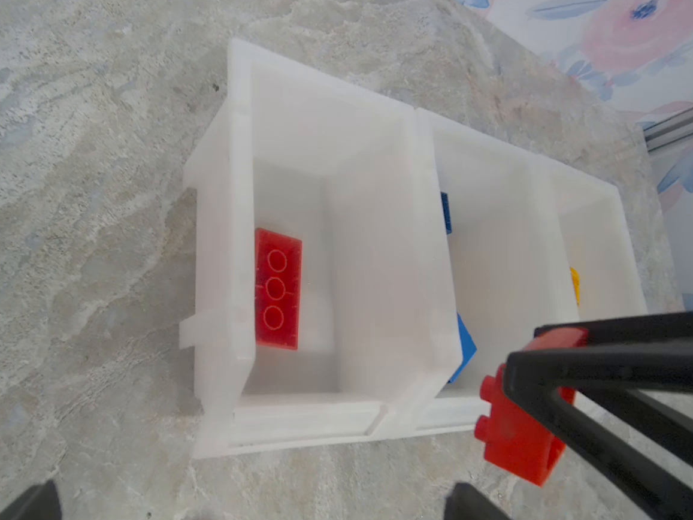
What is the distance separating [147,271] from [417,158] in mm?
168

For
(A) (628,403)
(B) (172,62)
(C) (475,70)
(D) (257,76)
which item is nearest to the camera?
(A) (628,403)

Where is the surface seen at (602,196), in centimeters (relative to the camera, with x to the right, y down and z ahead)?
(20.5, -4.9, 40.2)

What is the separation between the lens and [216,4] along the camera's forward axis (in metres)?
0.29

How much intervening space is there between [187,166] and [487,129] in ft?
1.13

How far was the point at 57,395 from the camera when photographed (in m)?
0.17

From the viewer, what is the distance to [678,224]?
2.545 ft

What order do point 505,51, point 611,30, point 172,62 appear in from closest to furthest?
point 172,62 → point 505,51 → point 611,30

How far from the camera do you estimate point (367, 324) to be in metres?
0.26

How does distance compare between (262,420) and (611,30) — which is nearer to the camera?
(262,420)

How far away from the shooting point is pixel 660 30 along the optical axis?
2.066 ft

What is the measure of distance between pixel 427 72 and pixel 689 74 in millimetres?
482

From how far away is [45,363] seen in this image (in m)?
0.17

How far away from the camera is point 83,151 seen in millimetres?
201

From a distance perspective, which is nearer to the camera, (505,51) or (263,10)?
(263,10)

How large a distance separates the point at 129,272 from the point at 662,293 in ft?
2.22

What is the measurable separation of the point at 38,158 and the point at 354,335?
20.7 centimetres

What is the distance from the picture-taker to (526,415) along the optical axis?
161 millimetres

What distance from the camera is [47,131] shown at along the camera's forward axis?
190 mm

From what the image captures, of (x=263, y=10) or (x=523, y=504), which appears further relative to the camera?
(x=523, y=504)

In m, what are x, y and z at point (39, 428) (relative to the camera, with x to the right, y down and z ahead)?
(-0.142, 0.074, 0.159)

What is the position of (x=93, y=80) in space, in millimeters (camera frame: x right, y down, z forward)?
(-150, -100, 214)

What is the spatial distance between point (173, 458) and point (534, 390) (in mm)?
167
